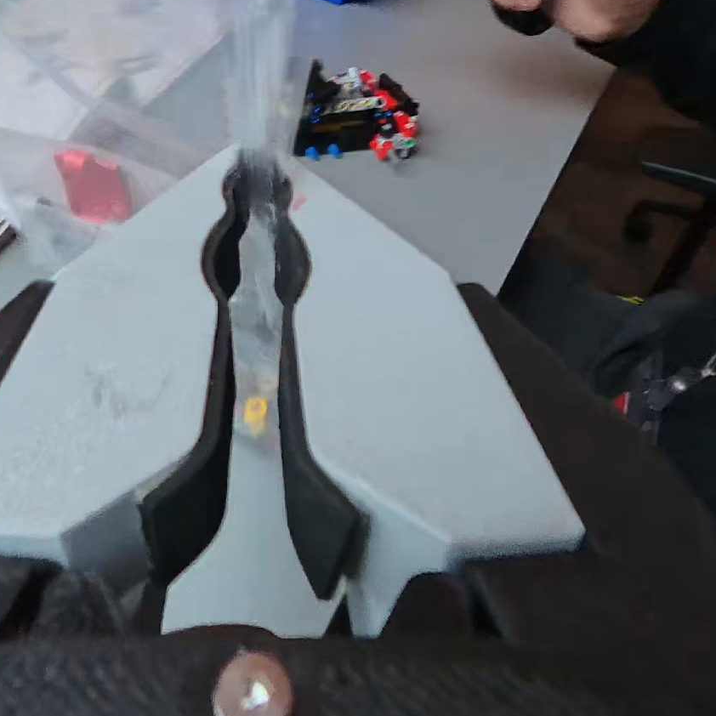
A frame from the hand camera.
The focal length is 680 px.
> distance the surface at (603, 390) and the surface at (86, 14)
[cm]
About 38.7 cm apart.
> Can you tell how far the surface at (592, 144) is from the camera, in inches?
The depth is 76.6 in.
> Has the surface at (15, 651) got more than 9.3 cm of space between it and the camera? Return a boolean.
false
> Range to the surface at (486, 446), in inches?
Around 3.1 in.
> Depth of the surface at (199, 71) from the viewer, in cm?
Depth: 12.5 cm.
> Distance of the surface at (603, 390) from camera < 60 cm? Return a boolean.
true
